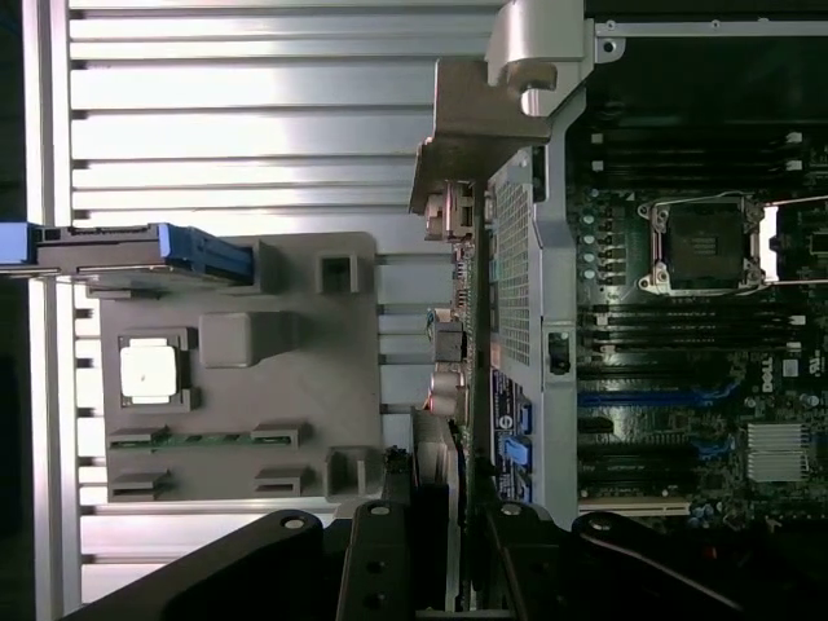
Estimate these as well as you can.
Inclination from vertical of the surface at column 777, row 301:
86°
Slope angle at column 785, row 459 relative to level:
4°
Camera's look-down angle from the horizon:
90°
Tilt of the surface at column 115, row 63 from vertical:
90°
